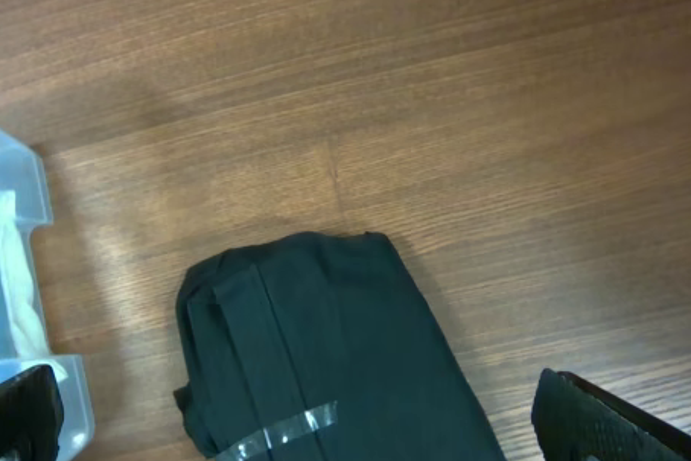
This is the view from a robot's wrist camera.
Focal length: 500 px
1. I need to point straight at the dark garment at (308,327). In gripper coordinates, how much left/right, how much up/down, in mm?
left by 2 mm, down by 126 mm
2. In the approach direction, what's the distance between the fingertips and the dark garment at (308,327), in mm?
182 mm
